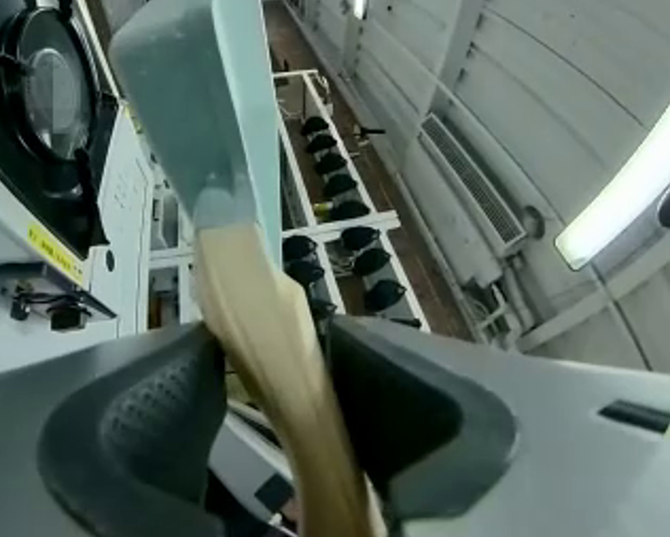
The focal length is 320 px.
The distance from the camera to the spot at [382, 75] comes out to 3.4 m.
The distance from the camera to the spot at [376, 170] is 3.2 m.
From the lens, the spot at [391, 181] is about 3.2 m away.
The spot at [7, 315] lies at roughly 0.2 m from the camera.
Seen from the camera, the spot at [331, 226] lies at a depth of 2.1 m.
The direct distance between the spot at [376, 170] and the spot at [380, 15] works out to 1.9 m.
The straight-line distance between the spot at [505, 20] and the spot at [391, 181] is 1.8 m.
The camera sees the spot at [505, 20] at a depth of 1.7 m.
